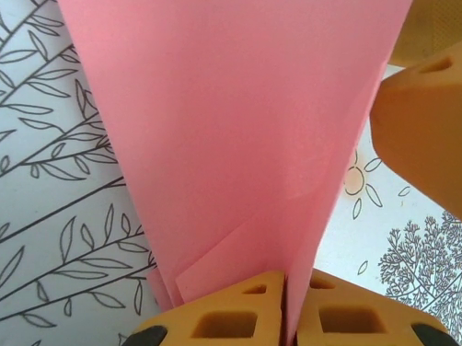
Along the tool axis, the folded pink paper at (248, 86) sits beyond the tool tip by 14 mm.
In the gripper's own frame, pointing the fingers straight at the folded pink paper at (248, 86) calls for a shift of 9 mm left and 49 mm up.
